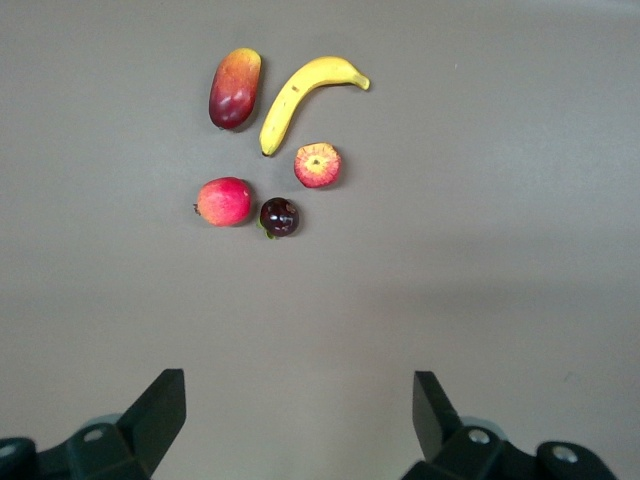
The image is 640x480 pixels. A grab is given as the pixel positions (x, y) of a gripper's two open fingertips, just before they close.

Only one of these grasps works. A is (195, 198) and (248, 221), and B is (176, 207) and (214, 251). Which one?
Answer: A

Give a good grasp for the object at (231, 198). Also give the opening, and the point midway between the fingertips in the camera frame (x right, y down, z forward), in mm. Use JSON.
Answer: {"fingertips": [[224, 172], [228, 231]], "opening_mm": 90, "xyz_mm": [-149, -65, 596]}

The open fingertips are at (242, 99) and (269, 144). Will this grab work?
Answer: No

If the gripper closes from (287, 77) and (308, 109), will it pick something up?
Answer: Yes

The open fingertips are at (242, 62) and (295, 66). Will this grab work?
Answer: No

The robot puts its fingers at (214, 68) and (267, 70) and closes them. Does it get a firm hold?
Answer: Yes

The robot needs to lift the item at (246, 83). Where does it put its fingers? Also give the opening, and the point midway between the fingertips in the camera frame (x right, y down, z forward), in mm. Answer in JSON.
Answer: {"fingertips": [[206, 95], [264, 99]], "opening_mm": 89, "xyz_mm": [-133, -223, 585]}

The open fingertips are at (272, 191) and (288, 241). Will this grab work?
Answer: Yes

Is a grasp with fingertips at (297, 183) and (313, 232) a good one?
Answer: No

